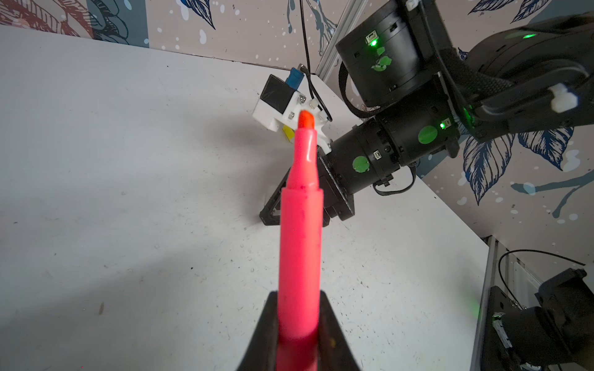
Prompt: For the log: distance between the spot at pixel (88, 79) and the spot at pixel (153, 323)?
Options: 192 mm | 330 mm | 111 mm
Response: 330 mm

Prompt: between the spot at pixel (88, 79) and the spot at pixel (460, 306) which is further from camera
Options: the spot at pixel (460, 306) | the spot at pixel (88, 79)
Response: the spot at pixel (460, 306)

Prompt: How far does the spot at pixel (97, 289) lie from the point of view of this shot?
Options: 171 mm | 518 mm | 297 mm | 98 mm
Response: 171 mm

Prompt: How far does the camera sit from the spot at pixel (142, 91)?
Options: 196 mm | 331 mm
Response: 331 mm

